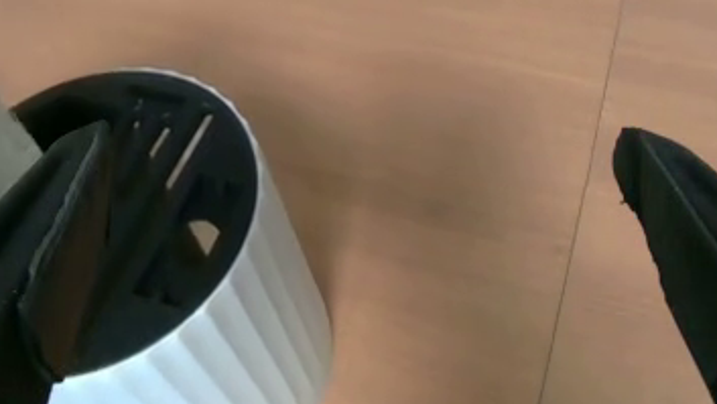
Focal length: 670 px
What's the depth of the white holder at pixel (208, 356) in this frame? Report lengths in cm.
27.5

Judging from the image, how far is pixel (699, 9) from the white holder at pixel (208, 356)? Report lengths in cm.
52.7

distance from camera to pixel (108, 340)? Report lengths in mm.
247

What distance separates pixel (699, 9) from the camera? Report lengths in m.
0.583

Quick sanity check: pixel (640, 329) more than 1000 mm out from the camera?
Nope

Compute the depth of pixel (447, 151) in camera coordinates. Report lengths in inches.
20.8

